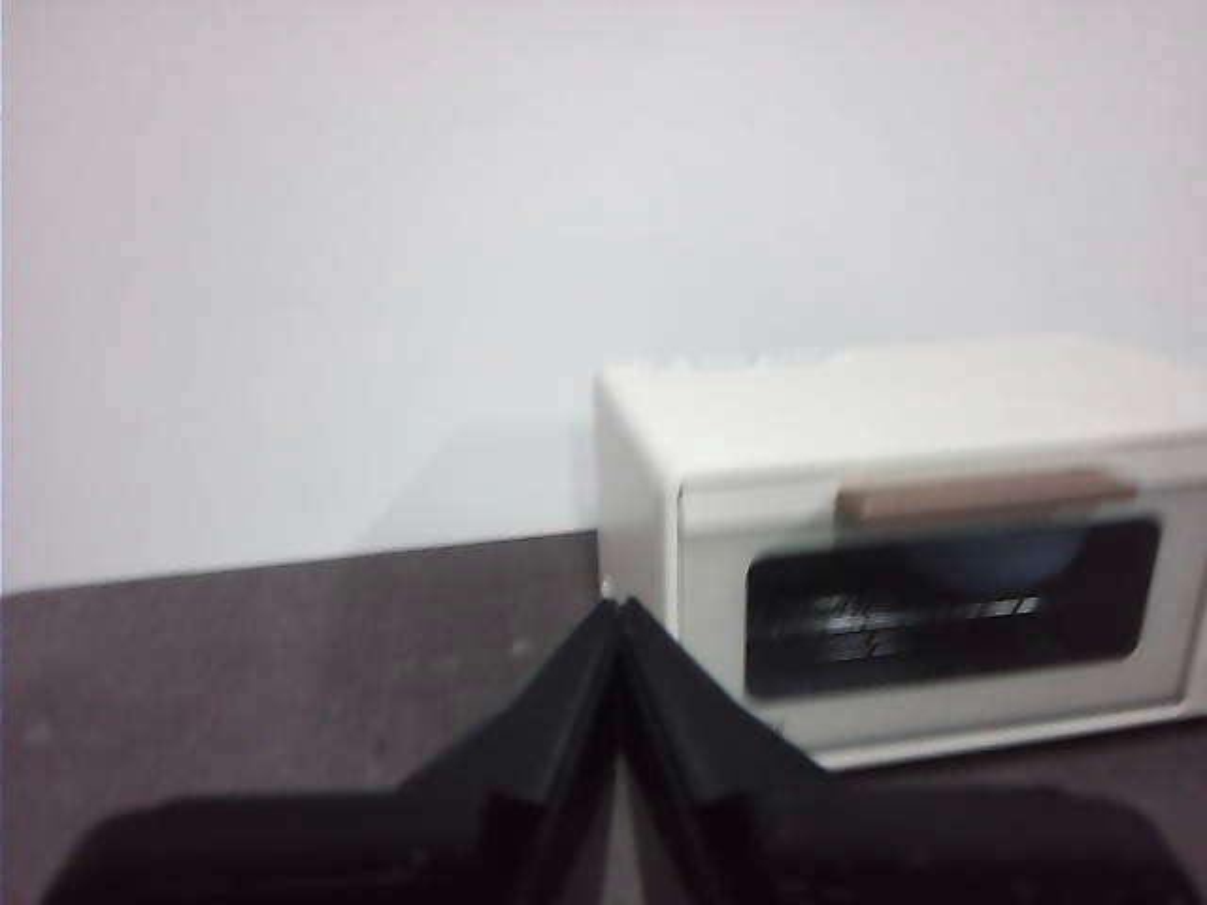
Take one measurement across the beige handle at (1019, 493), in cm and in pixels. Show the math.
Actual size ≈ 13.7 cm
Edge pixels: (835, 508), (1132, 484)
Size in pixels = √((1132 − 835)² + (508 − 484)²) = 298 px
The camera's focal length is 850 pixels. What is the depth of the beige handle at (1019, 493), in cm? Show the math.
Depth = focal length × actual size / size in pixels = 850 × 13.7 / 298 = 39.1 cm
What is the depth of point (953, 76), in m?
0.706
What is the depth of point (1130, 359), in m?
0.554
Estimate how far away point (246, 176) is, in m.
0.656
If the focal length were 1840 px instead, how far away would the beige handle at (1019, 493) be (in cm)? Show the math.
Depth = focal length × actual size / size in pixels = 1840 × 13.7 / 298 = 84.6 cm
